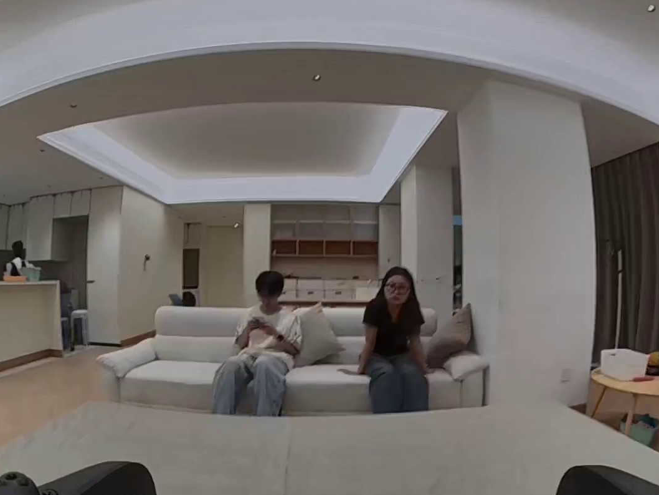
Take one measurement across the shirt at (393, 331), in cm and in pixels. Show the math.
Actual size ≈ 32.4 cm
Endpoints: (364, 324), (413, 336)
Apparent size = √((413 − 364)² + (336 − 324)²) = 50 px
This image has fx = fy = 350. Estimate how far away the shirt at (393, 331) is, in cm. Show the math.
Depth = focal length × actual size / apparent size = 350 × 32.4 / 50 = 226.8 cm
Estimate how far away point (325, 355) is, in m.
2.543
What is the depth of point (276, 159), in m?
4.640
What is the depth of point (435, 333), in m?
2.565
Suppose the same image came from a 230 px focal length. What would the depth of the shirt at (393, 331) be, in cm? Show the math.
Depth = focal length × actual size / apparent size = 230 × 32.4 / 50 = 149.0 cm
